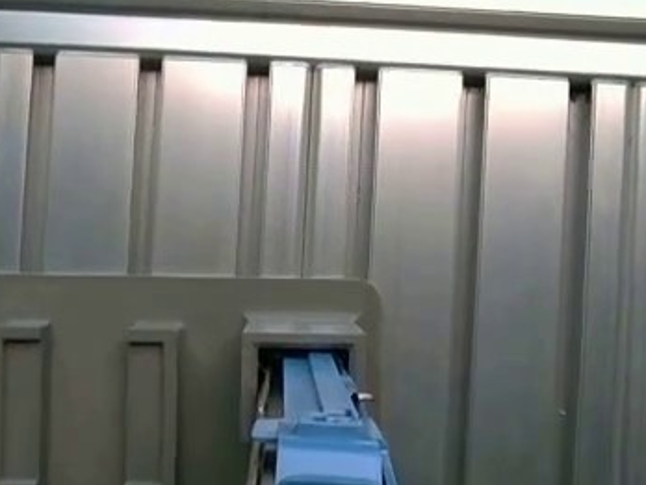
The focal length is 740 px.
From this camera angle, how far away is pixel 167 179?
26.7 cm

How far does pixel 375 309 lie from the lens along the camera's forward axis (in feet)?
0.873

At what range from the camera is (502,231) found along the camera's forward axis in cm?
27.3

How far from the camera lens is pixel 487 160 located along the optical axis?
27.2cm

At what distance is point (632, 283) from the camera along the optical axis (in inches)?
10.81

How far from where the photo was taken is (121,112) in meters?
0.267

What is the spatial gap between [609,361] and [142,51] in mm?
207

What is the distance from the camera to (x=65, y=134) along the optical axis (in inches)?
10.47

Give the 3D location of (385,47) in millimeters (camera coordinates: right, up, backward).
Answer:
(23, 72, -271)

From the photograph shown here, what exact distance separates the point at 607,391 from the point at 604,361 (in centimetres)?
1.1

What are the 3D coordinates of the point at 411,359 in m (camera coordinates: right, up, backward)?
(0.032, -0.043, -0.271)

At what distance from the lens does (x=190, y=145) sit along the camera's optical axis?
0.268m

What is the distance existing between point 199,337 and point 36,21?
0.131 m

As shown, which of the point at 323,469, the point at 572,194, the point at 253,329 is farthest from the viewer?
the point at 572,194

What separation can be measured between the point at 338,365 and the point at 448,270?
0.073 meters

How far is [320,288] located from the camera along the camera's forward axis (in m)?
0.264

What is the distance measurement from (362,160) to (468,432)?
4.20 inches

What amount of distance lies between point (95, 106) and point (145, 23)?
0.036 meters

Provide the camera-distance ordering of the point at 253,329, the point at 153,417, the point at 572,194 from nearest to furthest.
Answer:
the point at 253,329 → the point at 153,417 → the point at 572,194

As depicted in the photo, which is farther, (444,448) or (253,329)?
(444,448)

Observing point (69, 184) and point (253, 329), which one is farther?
point (69, 184)

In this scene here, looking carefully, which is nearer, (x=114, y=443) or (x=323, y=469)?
(x=323, y=469)

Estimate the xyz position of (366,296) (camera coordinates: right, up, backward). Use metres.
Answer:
(0.016, -0.019, -0.266)
